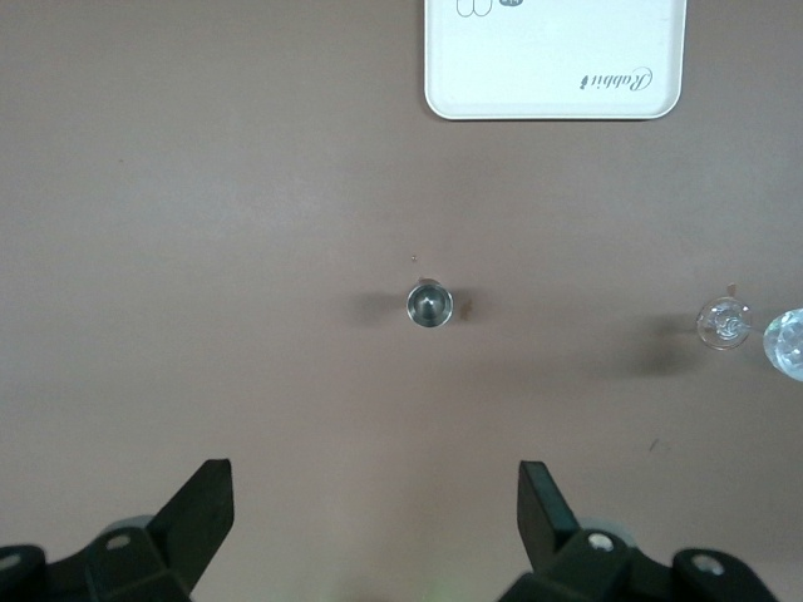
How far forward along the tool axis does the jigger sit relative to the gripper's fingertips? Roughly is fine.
361 millimetres.
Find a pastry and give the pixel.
I don't see the pastry anywhere in the frame.
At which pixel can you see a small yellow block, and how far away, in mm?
I'd need a view that shows the small yellow block, and this one doesn't.
